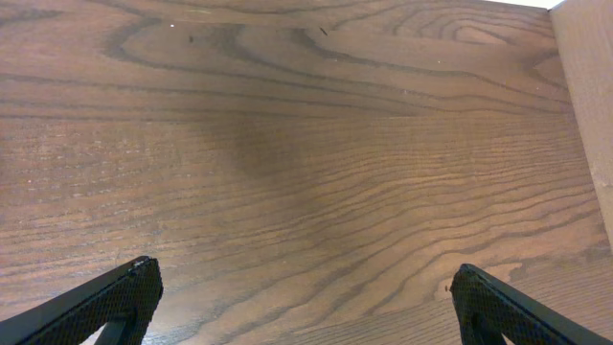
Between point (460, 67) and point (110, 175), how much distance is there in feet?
1.273

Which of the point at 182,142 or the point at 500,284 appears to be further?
the point at 182,142

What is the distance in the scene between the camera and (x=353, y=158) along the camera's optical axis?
309 millimetres

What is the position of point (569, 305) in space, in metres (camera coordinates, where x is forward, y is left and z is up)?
(0.359, -0.310, -0.156)

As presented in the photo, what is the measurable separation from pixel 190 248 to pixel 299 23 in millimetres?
241

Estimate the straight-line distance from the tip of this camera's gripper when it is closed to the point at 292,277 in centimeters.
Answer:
18.5

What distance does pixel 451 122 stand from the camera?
1.165 ft

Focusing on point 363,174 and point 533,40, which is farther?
point 533,40

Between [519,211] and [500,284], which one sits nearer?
[500,284]

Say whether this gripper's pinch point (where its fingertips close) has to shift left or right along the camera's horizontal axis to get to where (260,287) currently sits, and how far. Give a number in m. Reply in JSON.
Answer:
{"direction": "left", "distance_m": 0.037}

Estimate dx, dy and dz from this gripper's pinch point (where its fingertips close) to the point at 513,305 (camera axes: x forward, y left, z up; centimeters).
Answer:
(-2.5, -4.8, 0.5)

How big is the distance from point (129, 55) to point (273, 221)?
18.9 centimetres

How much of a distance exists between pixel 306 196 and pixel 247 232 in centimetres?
6.1

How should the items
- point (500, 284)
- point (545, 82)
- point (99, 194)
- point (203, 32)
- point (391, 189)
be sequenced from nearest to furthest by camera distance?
point (500, 284) → point (99, 194) → point (203, 32) → point (391, 189) → point (545, 82)

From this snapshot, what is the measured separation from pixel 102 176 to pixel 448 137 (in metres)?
0.341

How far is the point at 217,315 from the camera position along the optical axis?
248mm

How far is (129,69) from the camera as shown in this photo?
26.2 centimetres

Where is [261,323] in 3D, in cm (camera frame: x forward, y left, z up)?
(25.6, 3.5, -12.6)

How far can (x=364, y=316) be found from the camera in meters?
0.283

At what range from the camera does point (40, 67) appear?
0.795 ft

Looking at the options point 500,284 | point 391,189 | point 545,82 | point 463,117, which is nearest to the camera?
point 500,284

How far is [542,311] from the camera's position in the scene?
6.6cm

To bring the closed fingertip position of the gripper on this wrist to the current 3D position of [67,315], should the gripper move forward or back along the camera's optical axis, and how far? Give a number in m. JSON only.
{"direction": "back", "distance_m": 0.031}

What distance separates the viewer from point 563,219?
0.381 meters

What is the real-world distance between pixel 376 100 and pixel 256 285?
0.218m

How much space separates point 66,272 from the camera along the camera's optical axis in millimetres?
224

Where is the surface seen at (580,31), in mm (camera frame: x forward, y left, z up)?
(411, -369, 187)
